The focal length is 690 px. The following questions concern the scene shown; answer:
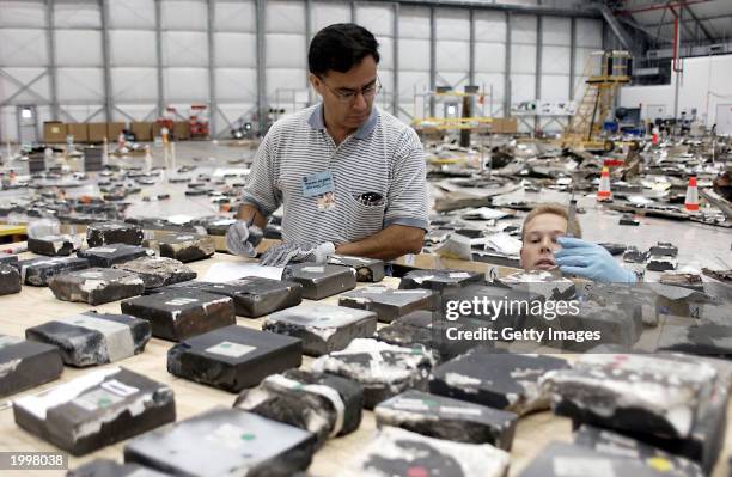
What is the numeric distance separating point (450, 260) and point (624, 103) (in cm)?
2205

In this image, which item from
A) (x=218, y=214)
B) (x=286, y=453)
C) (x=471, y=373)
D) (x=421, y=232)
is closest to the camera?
(x=286, y=453)

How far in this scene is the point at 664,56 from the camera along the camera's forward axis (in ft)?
74.3

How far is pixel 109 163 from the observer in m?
11.7

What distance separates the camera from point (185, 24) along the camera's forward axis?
18484 millimetres

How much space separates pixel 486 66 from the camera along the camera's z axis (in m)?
21.6

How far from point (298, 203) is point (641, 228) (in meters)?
4.20

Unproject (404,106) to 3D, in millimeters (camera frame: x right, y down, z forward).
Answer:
(1175, -3977, 20844)

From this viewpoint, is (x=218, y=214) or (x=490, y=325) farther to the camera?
(x=218, y=214)

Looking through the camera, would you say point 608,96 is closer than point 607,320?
No

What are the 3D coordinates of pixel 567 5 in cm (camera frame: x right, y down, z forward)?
(660, -764, 2259)

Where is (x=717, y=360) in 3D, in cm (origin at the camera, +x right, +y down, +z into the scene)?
(61, 21, 120)

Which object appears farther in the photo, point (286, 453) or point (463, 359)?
point (463, 359)

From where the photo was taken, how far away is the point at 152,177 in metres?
9.66

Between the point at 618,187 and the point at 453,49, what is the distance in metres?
14.0

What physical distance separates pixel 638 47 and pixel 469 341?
81.0ft

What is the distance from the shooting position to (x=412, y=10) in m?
20.7

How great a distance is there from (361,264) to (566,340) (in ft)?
2.80

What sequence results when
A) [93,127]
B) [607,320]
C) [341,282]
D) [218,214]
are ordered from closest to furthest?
[607,320]
[341,282]
[218,214]
[93,127]

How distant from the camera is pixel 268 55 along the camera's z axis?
19.3 metres

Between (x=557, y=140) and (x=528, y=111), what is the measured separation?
3547mm

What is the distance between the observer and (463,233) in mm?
5098

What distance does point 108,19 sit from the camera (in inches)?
701
